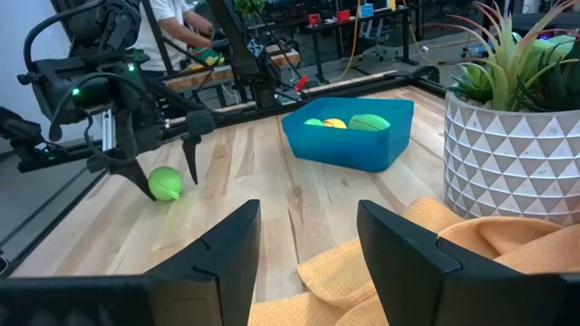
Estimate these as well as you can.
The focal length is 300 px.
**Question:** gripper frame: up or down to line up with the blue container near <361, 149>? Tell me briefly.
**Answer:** It's down.

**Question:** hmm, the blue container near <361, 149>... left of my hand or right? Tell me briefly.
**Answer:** The blue container near <361, 149>? right.

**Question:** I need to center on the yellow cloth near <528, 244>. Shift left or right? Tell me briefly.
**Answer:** I'm going with right.

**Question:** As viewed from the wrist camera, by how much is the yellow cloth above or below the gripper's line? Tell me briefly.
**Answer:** Approximately 86 mm down.

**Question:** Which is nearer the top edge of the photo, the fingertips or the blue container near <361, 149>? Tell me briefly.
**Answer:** The blue container near <361, 149> is nearer the top of the photo than the fingertips.

